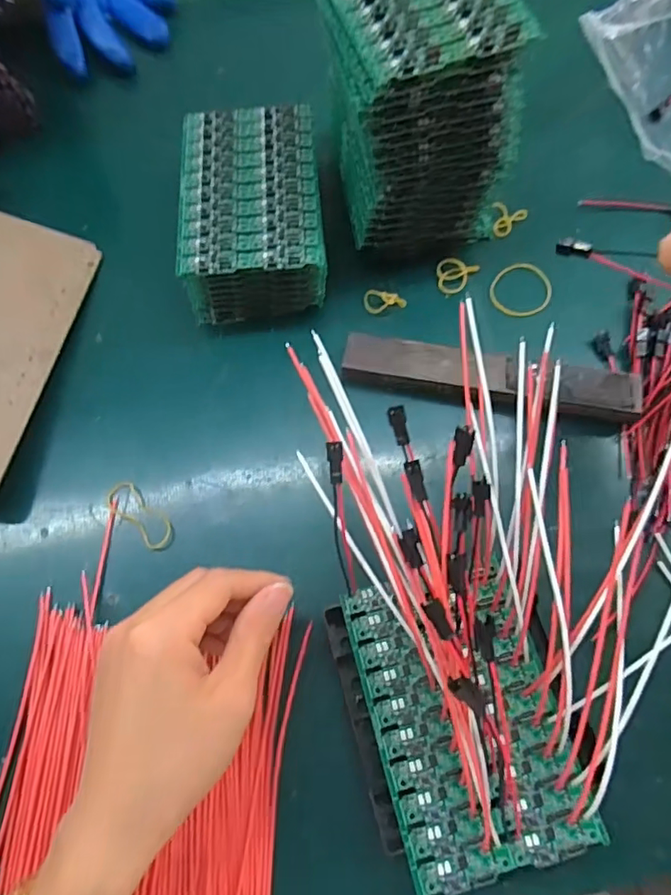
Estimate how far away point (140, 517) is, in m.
0.339
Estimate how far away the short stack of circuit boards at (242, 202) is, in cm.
38.3
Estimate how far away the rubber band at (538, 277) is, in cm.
38.9
